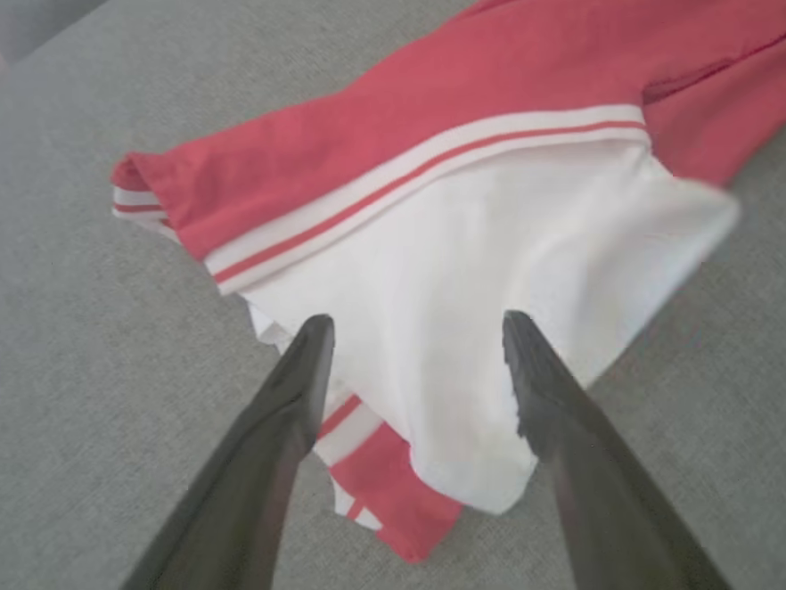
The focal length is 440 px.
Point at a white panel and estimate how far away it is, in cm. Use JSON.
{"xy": [470, 241], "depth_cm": 14.4}
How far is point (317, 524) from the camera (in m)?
0.146
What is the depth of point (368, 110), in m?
0.165
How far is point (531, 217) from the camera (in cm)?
14.5
